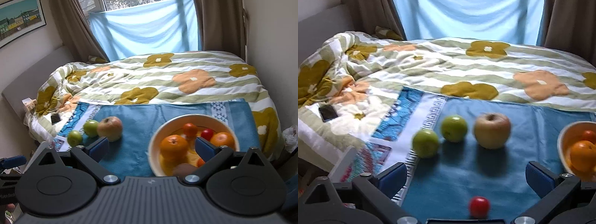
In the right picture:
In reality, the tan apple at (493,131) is 7.0 centimeters wide.
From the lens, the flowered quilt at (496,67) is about 107.1 centimeters away.
